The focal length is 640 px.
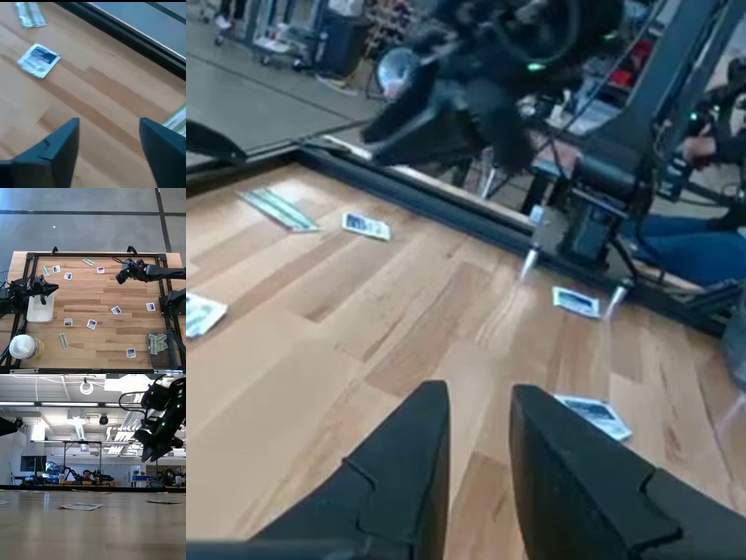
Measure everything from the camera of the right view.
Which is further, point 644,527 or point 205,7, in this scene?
point 205,7

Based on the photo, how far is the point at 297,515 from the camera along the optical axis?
6.1cm

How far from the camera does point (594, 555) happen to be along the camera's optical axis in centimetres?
7.0

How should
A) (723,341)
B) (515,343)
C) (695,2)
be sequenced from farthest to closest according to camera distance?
(723,341) > (695,2) > (515,343)

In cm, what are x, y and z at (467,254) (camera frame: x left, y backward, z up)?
(-0.1, -71.7, 2.8)

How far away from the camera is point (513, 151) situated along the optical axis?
42.6 centimetres

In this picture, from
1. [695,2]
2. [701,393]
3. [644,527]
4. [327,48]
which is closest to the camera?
[644,527]

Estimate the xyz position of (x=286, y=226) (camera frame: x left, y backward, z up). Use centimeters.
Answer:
(17.1, -60.1, 5.0)

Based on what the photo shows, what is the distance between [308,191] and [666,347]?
425mm

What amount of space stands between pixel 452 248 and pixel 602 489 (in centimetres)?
65.3

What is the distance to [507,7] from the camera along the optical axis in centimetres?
42.8

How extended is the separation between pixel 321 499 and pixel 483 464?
0.331 m

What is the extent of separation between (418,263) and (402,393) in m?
0.237

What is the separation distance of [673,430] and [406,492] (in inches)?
19.35

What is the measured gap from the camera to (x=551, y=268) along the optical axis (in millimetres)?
765

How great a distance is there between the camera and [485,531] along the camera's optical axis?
33.1cm

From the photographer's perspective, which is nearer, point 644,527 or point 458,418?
point 644,527

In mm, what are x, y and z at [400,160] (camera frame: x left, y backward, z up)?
(49, -473, 87)

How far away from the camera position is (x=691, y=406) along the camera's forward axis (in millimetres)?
566

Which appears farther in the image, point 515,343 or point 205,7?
point 205,7

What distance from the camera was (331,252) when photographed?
586 mm

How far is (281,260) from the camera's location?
53.5cm
